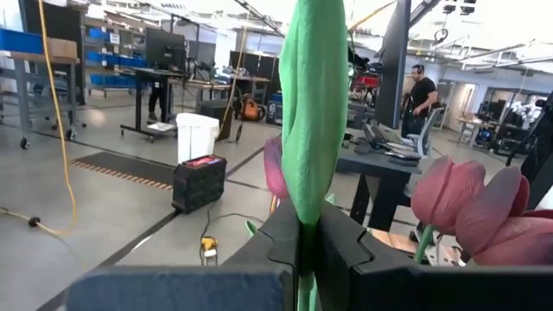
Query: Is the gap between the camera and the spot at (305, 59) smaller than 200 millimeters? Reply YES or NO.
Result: YES
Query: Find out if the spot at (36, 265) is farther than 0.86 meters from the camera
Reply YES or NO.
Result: YES
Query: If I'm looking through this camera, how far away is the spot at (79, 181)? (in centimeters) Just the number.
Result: 251.6
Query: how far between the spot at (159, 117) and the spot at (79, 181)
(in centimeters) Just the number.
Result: 219.4
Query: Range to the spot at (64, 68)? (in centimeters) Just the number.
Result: 359.1
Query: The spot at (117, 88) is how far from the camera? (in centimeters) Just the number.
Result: 556.9
